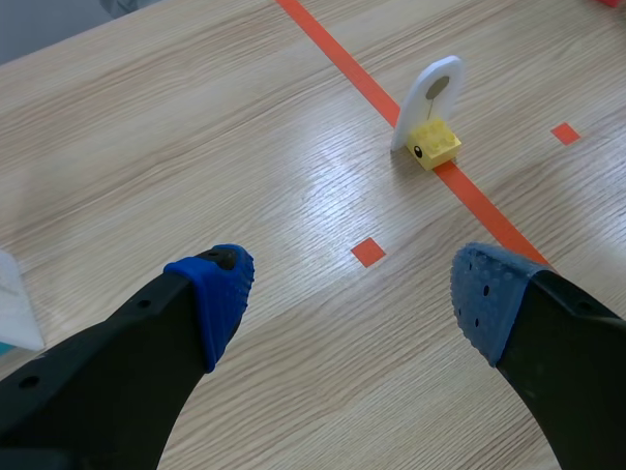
Guess how far pixel (585,339) is from the lens.
A. 3.1 inches B. 0.4 inches C. 1.6 inches D. 0.9 inches
A

Guess how far pixel (391,436) is from the lens.
A. 5.2 inches B. 10.3 inches
B

Guess how far pixel (109,375) is from the lens.
A. 25.7 inches B. 6.1 inches C. 12.5 inches D. 2.9 inches
D

Guess how far pixel (340,222) is from the lens.
A. 12.9 inches B. 24.9 inches
A

Guess how far pixel (617,10) is from the lens.
A. 4.2 inches B. 16.0 inches C. 31.5 inches D. 8.2 inches
B

Guess how far pixel (22,290) is from the lens.
A. 20.8 inches B. 12.1 inches C. 61.9 inches D. 35.9 inches
B

Pixel (617,10) to pixel (525,75), how far?
A. 11.3 inches B. 5.3 inches C. 24.3 inches
B

Estimate how far from the lens pixel (525,75) is.
A. 10.6 inches B. 15.0 inches C. 7.5 inches D. 5.3 inches
B

